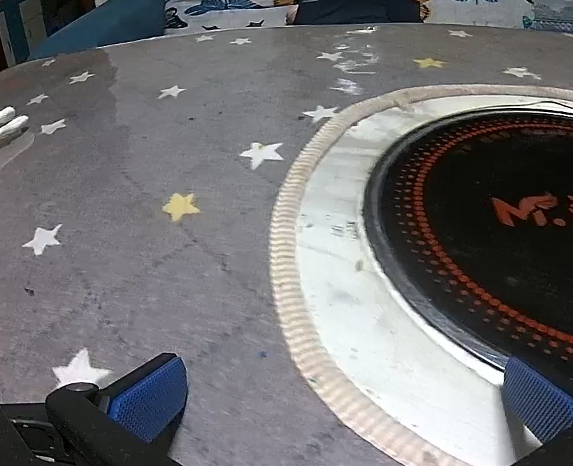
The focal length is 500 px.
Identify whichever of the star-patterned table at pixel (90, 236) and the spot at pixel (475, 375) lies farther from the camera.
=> The star-patterned table at pixel (90, 236) is deeper.
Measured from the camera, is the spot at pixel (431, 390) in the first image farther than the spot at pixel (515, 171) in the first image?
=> No
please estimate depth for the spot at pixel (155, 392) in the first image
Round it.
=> I'd estimate 5 in.
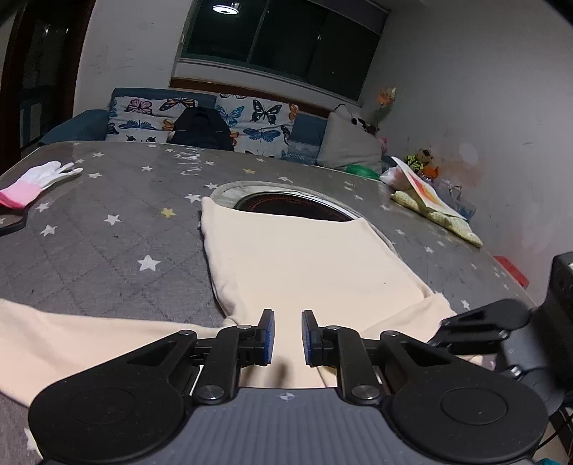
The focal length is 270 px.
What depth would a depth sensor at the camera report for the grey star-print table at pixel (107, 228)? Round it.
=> Roughly 10 in from the viewpoint.
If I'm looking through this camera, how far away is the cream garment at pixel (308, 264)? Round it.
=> It's 12 in away.
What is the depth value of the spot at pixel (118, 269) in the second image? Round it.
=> Estimated at 9 in.
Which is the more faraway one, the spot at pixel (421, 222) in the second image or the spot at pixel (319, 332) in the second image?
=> The spot at pixel (421, 222) in the second image is further.
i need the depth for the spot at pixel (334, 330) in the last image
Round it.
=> Approximately 4 in.
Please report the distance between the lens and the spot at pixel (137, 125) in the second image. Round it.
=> The camera is 54 in from the spot at pixel (137, 125) in the second image.
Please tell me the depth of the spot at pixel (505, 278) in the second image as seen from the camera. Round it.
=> 20 in, roughly.
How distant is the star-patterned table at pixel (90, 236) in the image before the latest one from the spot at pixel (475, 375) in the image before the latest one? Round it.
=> It comes to 7 in.
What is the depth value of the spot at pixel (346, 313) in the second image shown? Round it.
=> 10 in, roughly.
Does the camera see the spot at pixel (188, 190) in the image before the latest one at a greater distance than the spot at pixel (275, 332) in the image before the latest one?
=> Yes
